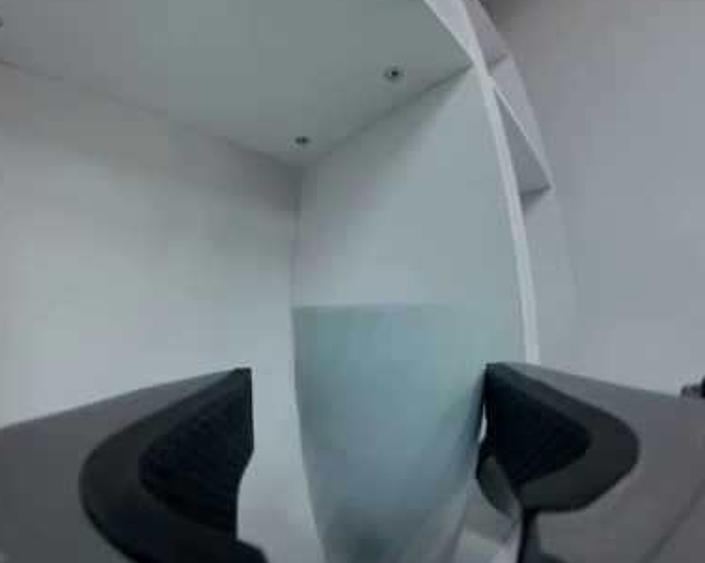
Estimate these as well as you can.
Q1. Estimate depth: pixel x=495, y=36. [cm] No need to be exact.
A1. 36 centimetres

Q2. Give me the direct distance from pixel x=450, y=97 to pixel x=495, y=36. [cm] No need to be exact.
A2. 40 centimetres

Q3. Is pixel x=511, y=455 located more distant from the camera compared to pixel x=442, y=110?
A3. no

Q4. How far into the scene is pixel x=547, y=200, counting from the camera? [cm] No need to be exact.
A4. 36 centimetres

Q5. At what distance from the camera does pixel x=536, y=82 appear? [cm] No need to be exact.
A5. 65 centimetres

